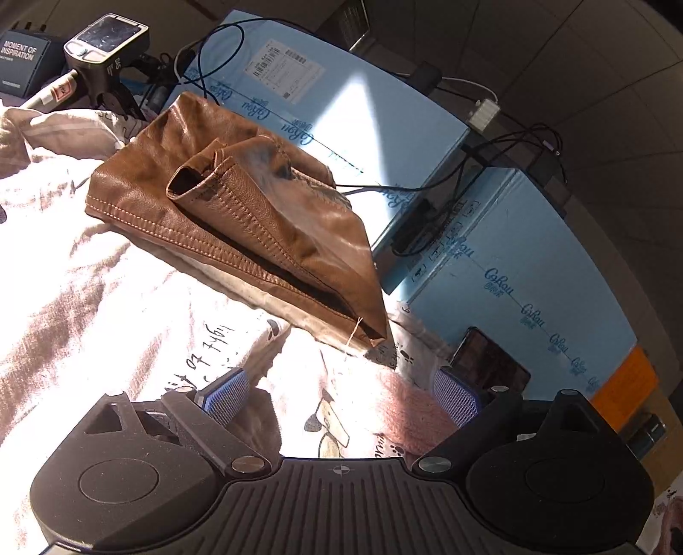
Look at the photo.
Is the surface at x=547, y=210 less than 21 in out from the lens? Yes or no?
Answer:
Yes.
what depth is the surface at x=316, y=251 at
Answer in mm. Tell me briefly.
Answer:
The z-distance from the camera to the surface at x=316, y=251 is 221 mm.
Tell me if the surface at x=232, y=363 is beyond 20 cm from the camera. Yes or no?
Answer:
No.
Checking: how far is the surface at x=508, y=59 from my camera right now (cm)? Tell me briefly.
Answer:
The surface at x=508, y=59 has a depth from the camera of 200 cm.
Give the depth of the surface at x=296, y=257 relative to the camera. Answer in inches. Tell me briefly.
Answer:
Looking through the camera, the surface at x=296, y=257 is about 8 in away.
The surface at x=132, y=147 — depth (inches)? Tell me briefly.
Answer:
The surface at x=132, y=147 has a depth from the camera of 7 in.
